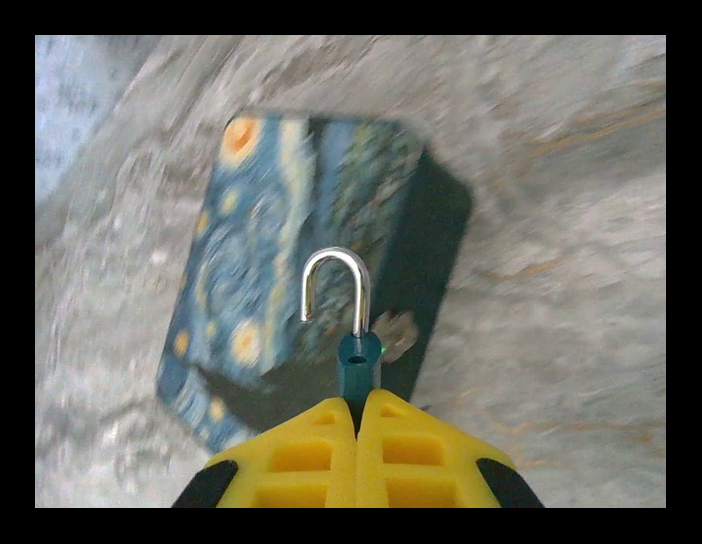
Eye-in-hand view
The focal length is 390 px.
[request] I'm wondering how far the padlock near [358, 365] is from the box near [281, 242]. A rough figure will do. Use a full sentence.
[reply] From the box near [281, 242] to the padlock near [358, 365] it is 4 in.
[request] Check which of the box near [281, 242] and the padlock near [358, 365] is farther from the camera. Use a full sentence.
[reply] Of the box near [281, 242] and the padlock near [358, 365], the camera is farther from the box.
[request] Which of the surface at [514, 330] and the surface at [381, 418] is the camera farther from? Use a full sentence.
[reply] In terms of distance to the camera, between the surface at [514, 330] and the surface at [381, 418] the larger belongs to the surface at [514, 330].
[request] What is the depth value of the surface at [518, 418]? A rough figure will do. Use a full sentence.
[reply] The camera's distance to the surface at [518, 418] comes out to 7 in.
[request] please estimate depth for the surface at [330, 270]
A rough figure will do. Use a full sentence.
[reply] The camera's distance to the surface at [330, 270] comes out to 6 in.
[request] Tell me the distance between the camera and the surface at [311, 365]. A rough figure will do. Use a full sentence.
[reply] In camera coordinates, the surface at [311, 365] has a depth of 6 in.
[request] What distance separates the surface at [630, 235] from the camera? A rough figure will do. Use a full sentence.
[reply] The estimated depth of the surface at [630, 235] from the camera is 6 in.
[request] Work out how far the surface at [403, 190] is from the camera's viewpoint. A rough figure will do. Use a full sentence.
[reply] The camera is separated from the surface at [403, 190] by 6 in.
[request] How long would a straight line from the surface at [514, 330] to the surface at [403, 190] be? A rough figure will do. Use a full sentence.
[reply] The vector from the surface at [514, 330] to the surface at [403, 190] has a length of 4 in.
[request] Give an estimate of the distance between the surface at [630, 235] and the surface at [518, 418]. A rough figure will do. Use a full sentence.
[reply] The real-world distance between the surface at [630, 235] and the surface at [518, 418] is approximately 4 in.
